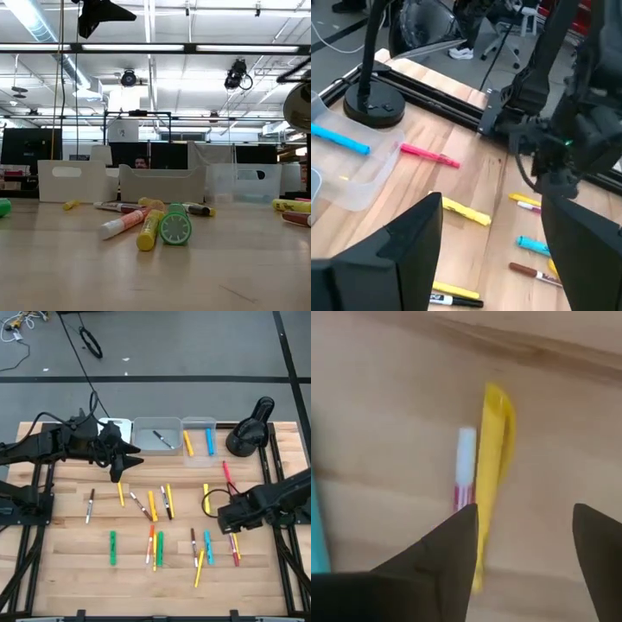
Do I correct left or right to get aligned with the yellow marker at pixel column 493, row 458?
left
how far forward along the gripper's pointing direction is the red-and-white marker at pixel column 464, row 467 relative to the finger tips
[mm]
approx. 43 mm
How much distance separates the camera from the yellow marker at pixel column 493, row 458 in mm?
approx. 140 mm
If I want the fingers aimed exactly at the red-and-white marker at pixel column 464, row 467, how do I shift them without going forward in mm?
left by 30 mm, then up by 4 mm
